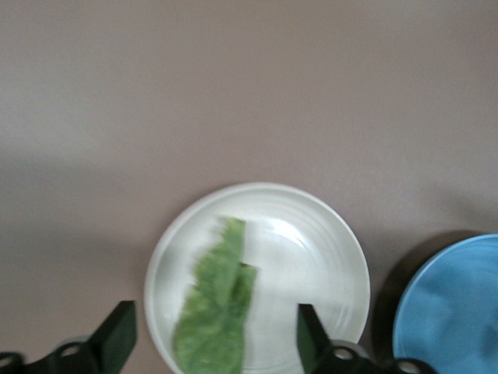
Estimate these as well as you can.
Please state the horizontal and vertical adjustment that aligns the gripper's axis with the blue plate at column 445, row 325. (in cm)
right 21.8, down 7.4
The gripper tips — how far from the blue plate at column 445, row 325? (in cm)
27.2
